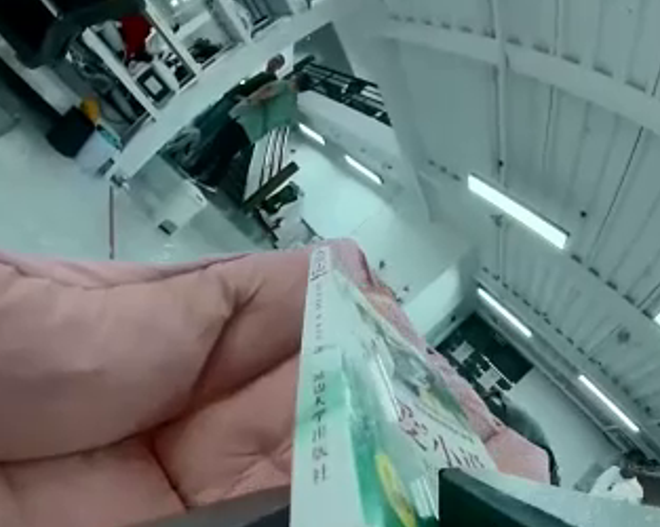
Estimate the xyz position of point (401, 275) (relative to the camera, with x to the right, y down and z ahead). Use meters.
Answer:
(1.074, 0.162, 4.740)

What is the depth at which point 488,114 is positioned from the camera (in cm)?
279.6

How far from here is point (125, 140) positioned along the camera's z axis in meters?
2.567

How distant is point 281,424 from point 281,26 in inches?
122.70

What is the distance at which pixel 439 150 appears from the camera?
4094 mm

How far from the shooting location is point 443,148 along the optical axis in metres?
3.974

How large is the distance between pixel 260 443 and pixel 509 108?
3157 mm

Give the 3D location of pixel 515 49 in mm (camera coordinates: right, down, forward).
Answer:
(1274, -1654, 1938)

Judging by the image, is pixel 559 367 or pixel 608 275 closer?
pixel 608 275

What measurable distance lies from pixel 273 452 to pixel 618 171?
2.826 metres

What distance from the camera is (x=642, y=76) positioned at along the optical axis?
124.2cm

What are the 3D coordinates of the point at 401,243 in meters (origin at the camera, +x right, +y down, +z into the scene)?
(1.119, -0.335, 4.980)

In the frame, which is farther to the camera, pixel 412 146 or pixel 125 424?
pixel 412 146

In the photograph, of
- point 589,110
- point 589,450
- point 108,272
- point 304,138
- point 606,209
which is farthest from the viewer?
point 304,138

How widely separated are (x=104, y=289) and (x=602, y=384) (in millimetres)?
5729

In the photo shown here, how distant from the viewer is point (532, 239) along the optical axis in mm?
3406

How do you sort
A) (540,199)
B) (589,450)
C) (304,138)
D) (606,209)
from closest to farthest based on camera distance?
(606,209) → (540,199) → (589,450) → (304,138)

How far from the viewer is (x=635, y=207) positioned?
182.5 cm

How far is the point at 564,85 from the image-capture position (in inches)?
64.77

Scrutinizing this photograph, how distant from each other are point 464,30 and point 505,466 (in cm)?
310.9

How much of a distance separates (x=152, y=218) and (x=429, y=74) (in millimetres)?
3012

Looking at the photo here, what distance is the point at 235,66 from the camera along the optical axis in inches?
102.36

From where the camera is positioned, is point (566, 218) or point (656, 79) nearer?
point (656, 79)
